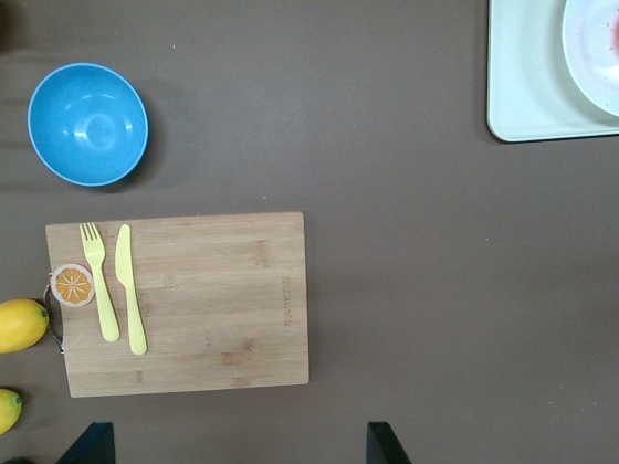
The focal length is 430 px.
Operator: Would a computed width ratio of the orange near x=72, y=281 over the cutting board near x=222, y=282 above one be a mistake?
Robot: yes
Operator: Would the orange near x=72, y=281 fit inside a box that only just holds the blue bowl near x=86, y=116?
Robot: yes
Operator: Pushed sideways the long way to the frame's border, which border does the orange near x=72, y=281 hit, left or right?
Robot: right
